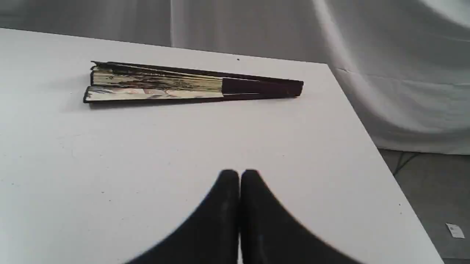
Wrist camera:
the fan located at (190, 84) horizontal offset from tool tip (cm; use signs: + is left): +7.1
